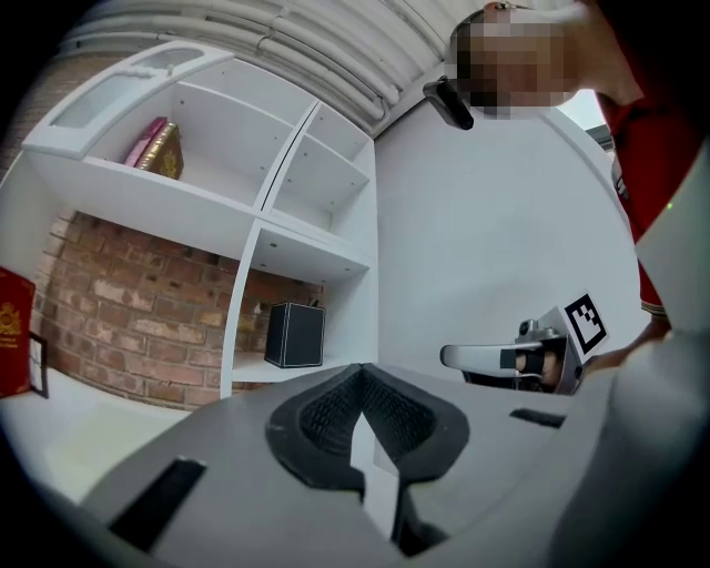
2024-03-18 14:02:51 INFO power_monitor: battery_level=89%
The point at (389, 170) is how far from the camera (millimetres)? Reply in plain English. Answer: Around 1023 mm.
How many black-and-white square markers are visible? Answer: Just one.
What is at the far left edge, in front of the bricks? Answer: It is a red item with a gold emblem on it, like a booklet or certificate cover.
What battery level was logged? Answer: The logged battery level was 89%.
What depth does the camera see the point at (337, 356) at (millimetres)? Reply in plain English. Answer: 434 mm, roughly.
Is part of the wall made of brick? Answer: Yes, it is.
Quick one: depth of the black box at (294, 334) (millimetres)? Reply in plain English. Answer: Depth: 284 mm.
